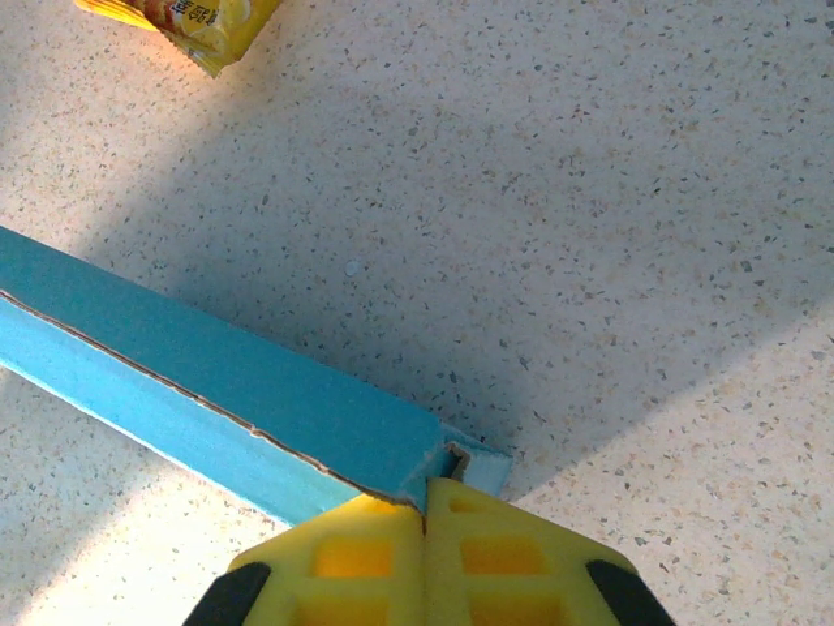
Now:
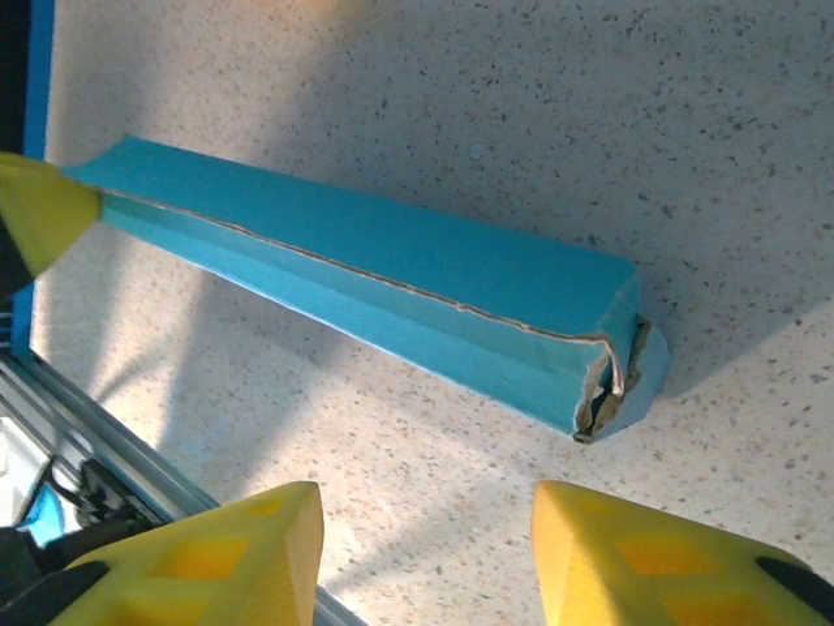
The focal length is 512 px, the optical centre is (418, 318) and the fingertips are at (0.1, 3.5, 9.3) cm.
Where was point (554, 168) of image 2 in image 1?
[424, 301]
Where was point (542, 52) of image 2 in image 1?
[425, 188]
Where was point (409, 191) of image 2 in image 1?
[278, 294]
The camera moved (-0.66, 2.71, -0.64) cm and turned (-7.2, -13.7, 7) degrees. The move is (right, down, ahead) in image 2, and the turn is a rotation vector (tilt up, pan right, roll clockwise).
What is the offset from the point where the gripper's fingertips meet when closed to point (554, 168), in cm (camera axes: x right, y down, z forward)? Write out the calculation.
Same point in image 1: (424, 301)
Lens distortion: small
Corrected for the turn = (424, 301) rotated by (7.2, 13.7, -7) degrees = (544, 226)
Shift in y = 226 − 168 = 58 px
Pixels from centre = 226 − 318 = -92 px
Depth = (focal length × move down − pixels from centre × move ahead) / shift = (512 × 2.71 − (-92) × (-0.64)) / 58 = (1387.52 − 58.88) / 58 = 1328.64 / 58 = 22.9 cm
Right of the camera = (x − centre x) × depth / focal length = (554 − 418) × 22.9 / 512 = 6.1 cm
Down from the camera = (y − centre y) × depth / focal length = (168 − 318) × 22.9 / 512 = -6.7 cm
Offset = (right, down, depth) − fingertips = (6.1, -6.7, 22.9) − (0.1, 3.5, 9.3) = (6.0, -10.2, 13.6) cm
Would closing now pinch that exact spot? no
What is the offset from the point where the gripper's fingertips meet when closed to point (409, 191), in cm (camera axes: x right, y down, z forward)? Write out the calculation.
Same point in image 1: (278, 294)
Lens distortion: small
Corrected for the turn = (278, 294) rotated by (7.2, 13.7, -7) degrees = (397, 240)
Shift in y = 240 − 191 = 49 px
Pixels from centre = 240 − 318 = -78 px
Depth = (focal length × move down − pixels from centre × move ahead) / shift = (512 × 2.71 − (-78) × (-0.64)) / 49 = (1387.52 − 49.92) / 49 = 1337.6 / 49 = 27.3 cm
Right of the camera = (x − centre x) × depth / focal length = (409 − 418) × 27.3 / 512 = -0.5 cm
Down from the camera = (y − centre y) × depth / focal length = (191 − 318) × 27.3 / 512 = -6.8 cm
Offset = (right, down, depth) − fingertips = (-0.5, -6.8, 27.3) − (0.1, 3.5, 9.3) = (-0.6, -10.3, 18.0) cm
Would closing now pinch that exact spot? no
